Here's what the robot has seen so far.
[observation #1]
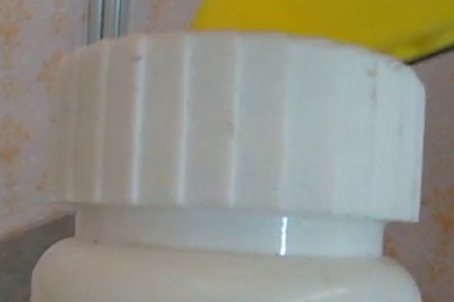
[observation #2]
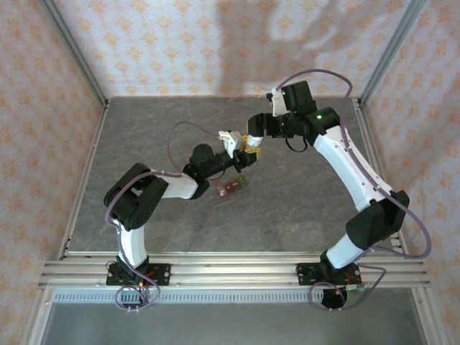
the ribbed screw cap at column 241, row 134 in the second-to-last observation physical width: 1.7 cm.
